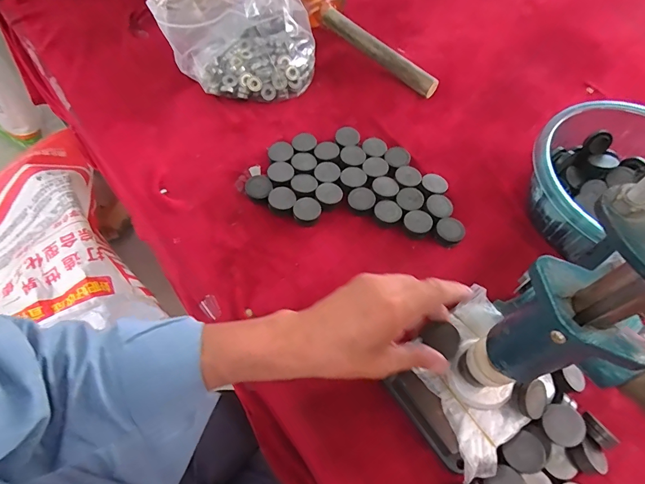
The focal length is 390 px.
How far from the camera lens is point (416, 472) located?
0.345 metres

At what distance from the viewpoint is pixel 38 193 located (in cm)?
104.3

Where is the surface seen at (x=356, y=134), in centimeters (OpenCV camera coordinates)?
(4.6, -14.5, 52.4)

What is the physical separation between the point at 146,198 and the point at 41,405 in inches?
10.67

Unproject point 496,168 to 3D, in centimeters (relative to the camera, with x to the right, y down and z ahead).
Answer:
(23.2, -9.7, 51.5)

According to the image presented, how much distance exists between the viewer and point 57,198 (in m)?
1.025

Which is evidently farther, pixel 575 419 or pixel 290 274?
pixel 290 274

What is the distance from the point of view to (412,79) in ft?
1.909

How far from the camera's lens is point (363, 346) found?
0.287 meters

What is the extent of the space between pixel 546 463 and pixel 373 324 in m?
0.214

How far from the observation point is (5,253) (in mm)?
1024

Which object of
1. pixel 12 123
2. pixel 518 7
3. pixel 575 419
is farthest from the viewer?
pixel 12 123

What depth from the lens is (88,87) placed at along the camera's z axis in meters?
0.589

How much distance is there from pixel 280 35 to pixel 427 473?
0.532 metres

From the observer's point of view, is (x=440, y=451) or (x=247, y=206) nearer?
(x=440, y=451)

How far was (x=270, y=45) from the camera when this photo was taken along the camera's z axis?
0.577 meters

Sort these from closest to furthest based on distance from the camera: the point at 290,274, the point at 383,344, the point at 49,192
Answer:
1. the point at 383,344
2. the point at 290,274
3. the point at 49,192

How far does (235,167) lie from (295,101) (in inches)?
6.02

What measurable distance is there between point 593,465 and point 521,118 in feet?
1.478

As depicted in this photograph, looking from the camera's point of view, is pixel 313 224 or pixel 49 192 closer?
pixel 313 224

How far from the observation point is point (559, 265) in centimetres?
22.1

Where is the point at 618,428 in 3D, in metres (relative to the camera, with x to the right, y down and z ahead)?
(0.291, 0.183, 0.380)

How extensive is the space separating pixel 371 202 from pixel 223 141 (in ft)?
0.747
